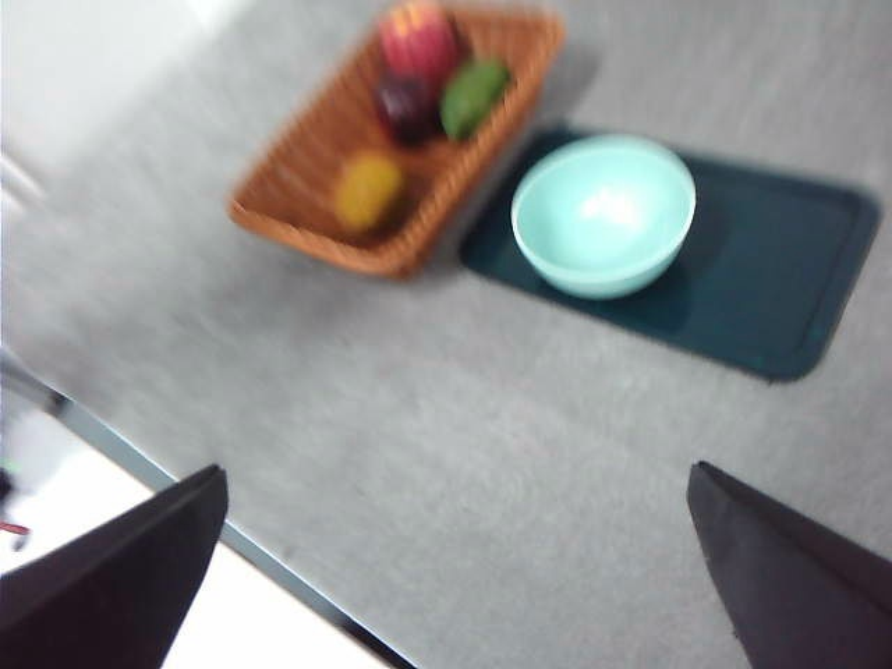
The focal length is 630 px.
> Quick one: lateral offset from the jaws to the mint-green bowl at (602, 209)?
Measured left/right from the fingertips, the mint-green bowl sits 109 mm right.
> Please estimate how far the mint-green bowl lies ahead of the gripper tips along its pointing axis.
The axial distance from the jaws to the mint-green bowl is 367 mm.
